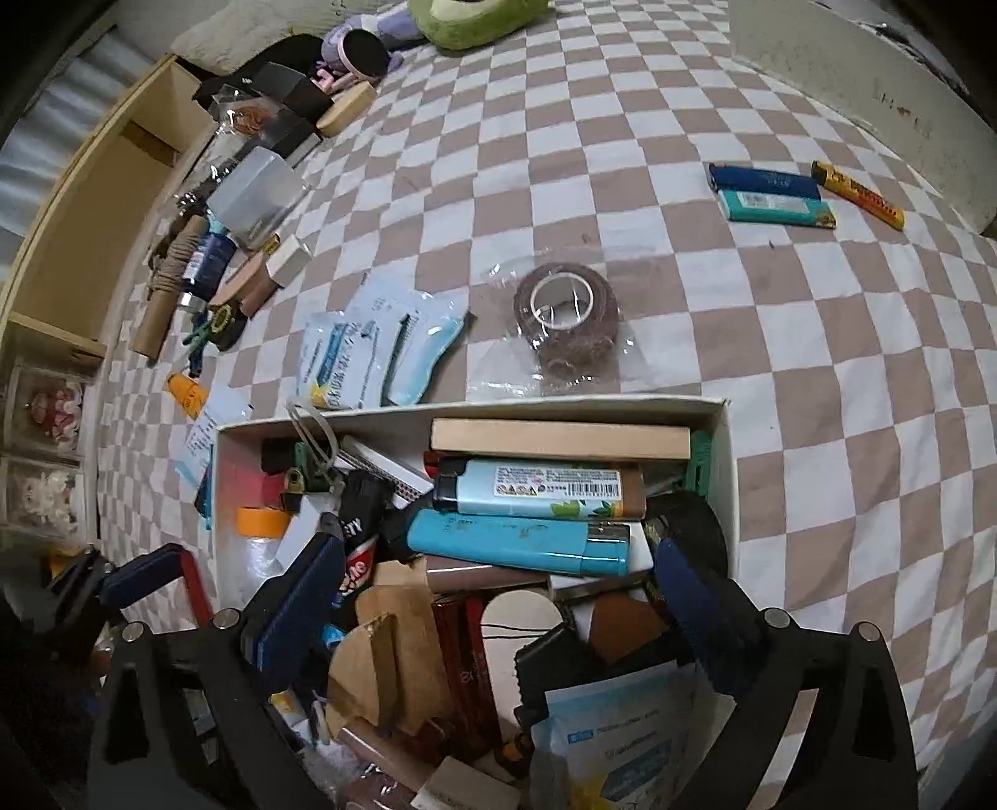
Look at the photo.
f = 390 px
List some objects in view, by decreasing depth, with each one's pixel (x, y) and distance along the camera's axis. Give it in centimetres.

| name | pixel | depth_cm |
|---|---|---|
| dark blue bottle | [204, 273] | 30.1 |
| wooden block | [253, 270] | 30.0 |
| clear plastic container | [252, 200] | 28.4 |
| white blue packet | [346, 359] | 21.7 |
| white blue packet | [433, 323] | 20.9 |
| white open box | [402, 433] | 16.8 |
| blue lighter | [735, 178] | 16.6 |
| brown tape roll | [568, 313] | 16.5 |
| teal lighter | [741, 206] | 16.3 |
| wooden block | [423, 685] | 14.3 |
| wooden block | [587, 441] | 13.5 |
| wooden block | [363, 679] | 13.3 |
| blue lighter | [581, 548] | 12.2 |

